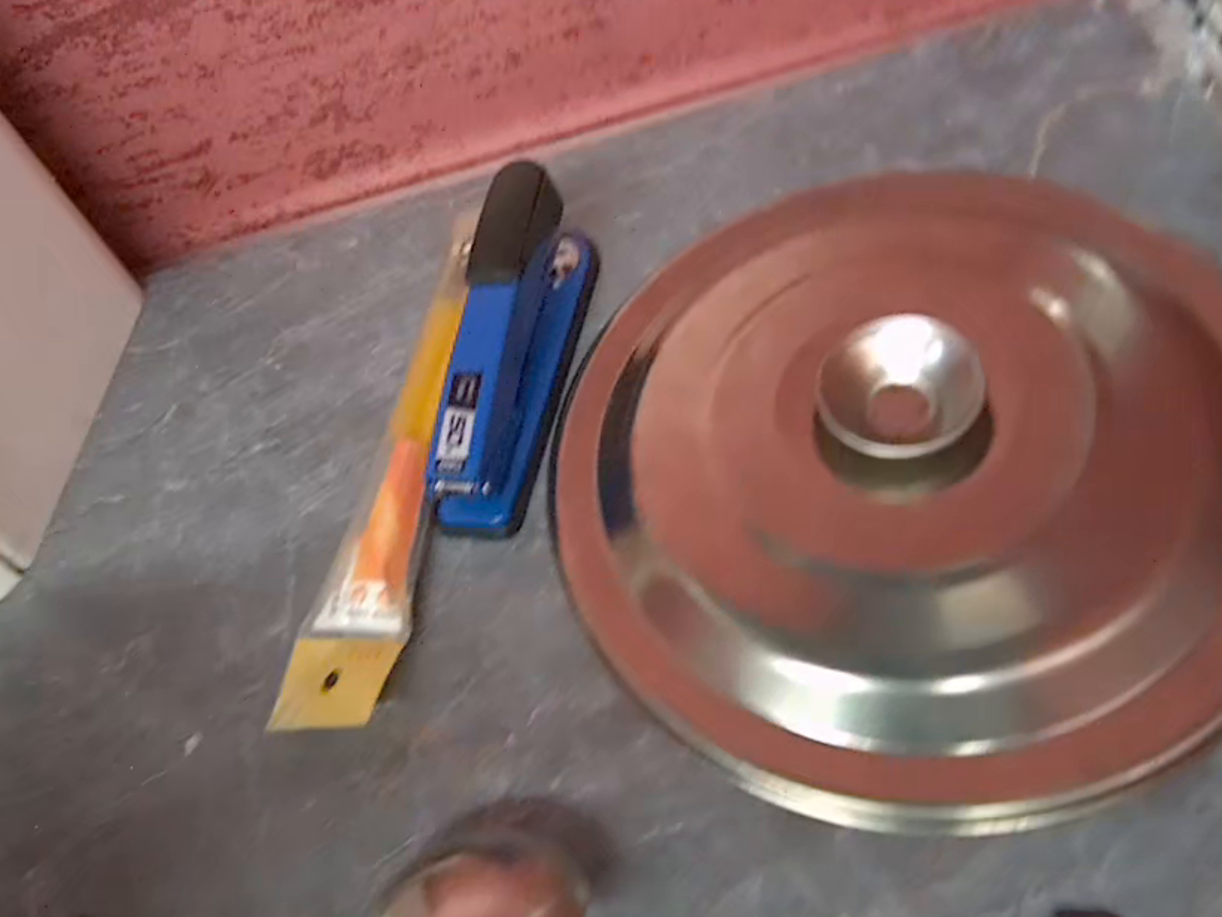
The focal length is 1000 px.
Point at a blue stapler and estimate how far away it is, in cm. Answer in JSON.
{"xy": [528, 270], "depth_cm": 41.5}
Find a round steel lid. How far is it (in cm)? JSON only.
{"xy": [945, 482], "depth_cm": 33.9}
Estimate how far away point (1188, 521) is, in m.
0.313
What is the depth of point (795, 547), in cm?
34.2
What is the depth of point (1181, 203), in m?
0.397
